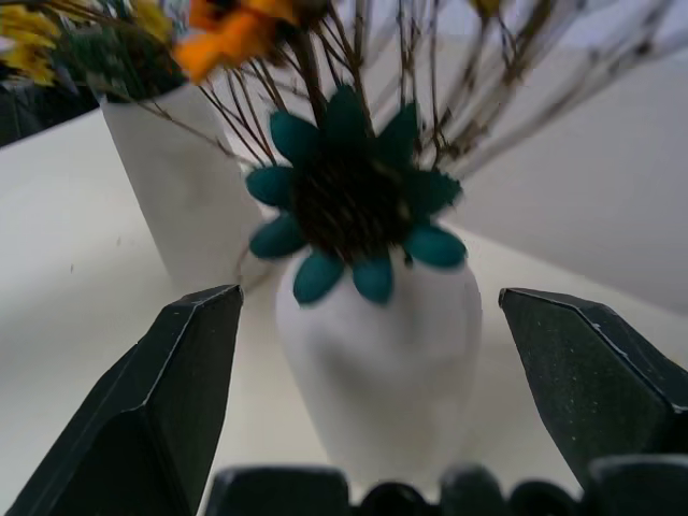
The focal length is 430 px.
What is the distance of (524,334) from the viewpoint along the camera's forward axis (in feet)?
0.309

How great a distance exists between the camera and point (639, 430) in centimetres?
6.2

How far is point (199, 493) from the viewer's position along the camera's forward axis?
2.66 inches

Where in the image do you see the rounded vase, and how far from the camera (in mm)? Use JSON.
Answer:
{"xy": [376, 355], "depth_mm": 133}

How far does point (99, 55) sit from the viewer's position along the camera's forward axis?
0.221m

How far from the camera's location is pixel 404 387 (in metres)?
0.141

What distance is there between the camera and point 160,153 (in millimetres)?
250

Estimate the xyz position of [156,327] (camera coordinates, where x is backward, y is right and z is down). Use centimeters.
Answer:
(-7.1, -3.0, 1.2)

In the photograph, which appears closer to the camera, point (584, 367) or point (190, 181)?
point (584, 367)

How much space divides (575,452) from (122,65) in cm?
25.8

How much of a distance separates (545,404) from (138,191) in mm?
265

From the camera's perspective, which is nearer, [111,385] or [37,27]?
[111,385]

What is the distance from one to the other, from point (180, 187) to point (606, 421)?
9.89 inches

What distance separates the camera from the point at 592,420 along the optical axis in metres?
0.071

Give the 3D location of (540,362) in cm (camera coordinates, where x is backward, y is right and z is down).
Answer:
(-8.8, 4.2, 2.2)

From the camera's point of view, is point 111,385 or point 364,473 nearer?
point 111,385

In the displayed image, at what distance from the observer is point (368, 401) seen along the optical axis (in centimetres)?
14.5

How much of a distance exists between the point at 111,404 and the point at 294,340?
3.20 inches
